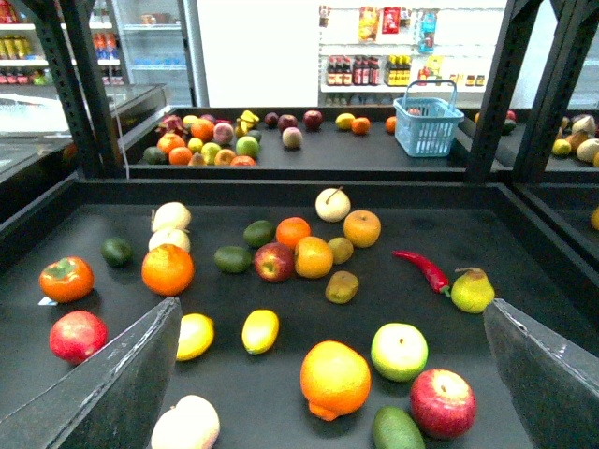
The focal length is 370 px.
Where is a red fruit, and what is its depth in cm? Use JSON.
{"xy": [77, 335], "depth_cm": 56.3}
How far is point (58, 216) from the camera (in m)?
0.96
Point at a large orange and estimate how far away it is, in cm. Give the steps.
Location: (335, 379)
Edges: (321, 343), (348, 413)
Apparent size = sqrt((348 - 321)**2 + (413 - 343)**2) = 75 px
Real size ~ 9.7 cm
Depth = focal length * real size / apparent size = 370 * 9.7 / 75 = 47.9 cm
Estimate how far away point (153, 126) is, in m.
1.71
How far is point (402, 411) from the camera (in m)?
0.49
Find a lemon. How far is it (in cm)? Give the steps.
Location: (195, 335)
Edges: (193, 358), (200, 313)
Apparent size = sqrt((200 - 193)**2 + (358 - 313)**2) = 46 px
Real size ~ 7.3 cm
Depth = focal length * real size / apparent size = 370 * 7.3 / 46 = 58.7 cm
